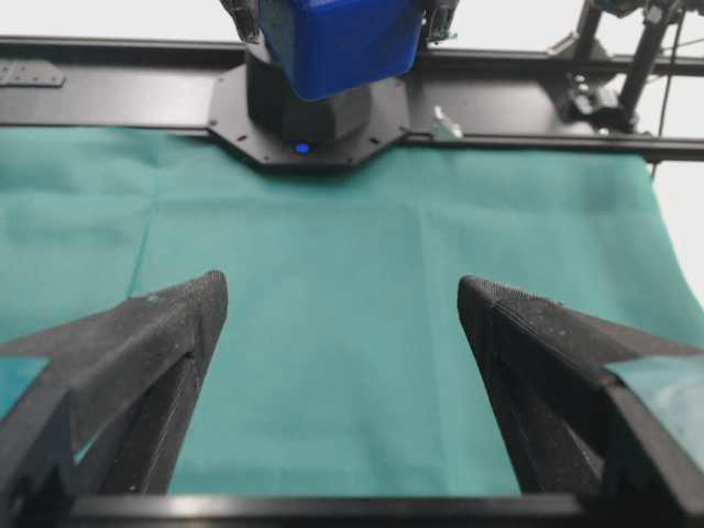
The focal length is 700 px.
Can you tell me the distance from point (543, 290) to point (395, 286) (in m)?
0.121

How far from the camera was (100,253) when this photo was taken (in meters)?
0.573

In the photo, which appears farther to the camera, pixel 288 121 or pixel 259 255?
pixel 288 121

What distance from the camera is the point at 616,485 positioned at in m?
0.090

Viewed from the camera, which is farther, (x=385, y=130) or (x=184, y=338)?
(x=385, y=130)

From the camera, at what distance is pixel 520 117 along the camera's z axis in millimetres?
736

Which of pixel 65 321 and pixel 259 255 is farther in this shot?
pixel 259 255

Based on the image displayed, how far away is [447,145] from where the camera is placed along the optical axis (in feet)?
2.242

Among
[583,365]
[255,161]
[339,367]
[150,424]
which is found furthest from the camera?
[255,161]

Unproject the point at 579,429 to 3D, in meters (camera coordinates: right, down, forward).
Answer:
(0.034, 0.024, 0.101)

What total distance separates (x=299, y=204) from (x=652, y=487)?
0.546 metres

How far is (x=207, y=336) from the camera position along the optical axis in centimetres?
15.1

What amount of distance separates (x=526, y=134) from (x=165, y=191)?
1.156 feet

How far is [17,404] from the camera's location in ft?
0.296

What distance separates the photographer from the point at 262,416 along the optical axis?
47.7 cm

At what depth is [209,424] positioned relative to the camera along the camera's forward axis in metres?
0.471

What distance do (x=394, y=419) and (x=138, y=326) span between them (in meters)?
0.380

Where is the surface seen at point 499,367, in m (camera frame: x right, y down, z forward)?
(0.032, 0.022, 0.141)

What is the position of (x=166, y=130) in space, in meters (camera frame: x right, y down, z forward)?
(-0.167, -0.125, 0.674)

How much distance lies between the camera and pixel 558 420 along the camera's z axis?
13.1cm

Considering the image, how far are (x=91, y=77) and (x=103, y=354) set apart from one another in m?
0.722

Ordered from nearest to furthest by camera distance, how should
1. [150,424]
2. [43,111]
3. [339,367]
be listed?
[150,424]
[339,367]
[43,111]

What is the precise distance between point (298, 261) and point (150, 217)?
138mm
